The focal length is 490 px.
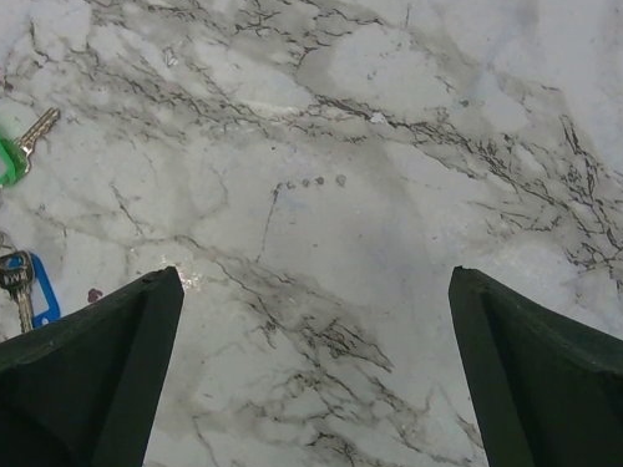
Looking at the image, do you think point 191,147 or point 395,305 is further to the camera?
point 191,147

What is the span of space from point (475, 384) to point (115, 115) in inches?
9.67

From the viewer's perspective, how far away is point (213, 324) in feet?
0.887

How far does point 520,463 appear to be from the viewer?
9.6 cm

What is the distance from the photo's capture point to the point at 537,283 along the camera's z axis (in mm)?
240

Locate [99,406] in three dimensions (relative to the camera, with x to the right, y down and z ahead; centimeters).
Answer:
(-4.3, 3.5, 10.1)

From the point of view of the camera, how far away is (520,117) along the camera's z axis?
0.242m

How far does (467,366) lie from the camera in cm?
13.3

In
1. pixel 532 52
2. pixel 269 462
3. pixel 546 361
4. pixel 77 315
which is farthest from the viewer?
pixel 269 462

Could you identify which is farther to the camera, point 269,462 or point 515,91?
point 269,462

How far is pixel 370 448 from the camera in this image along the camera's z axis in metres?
0.254

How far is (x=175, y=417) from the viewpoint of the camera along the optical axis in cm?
27.4

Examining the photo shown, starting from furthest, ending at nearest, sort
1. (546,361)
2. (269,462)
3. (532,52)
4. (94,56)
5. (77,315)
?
1. (94,56)
2. (269,462)
3. (532,52)
4. (77,315)
5. (546,361)

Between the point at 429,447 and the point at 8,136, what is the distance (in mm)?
297

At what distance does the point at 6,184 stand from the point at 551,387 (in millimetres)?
313

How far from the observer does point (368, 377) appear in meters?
0.255

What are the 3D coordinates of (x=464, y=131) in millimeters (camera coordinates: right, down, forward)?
(79, -53, 247)

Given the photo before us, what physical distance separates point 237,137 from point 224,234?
0.176 feet

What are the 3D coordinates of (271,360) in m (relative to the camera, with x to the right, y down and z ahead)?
(-0.021, 0.068, 0.264)

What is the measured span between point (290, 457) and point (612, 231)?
7.93 inches

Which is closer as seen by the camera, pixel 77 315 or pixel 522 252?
pixel 77 315

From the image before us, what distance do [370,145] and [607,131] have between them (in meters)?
0.118

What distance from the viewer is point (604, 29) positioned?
0.770 ft
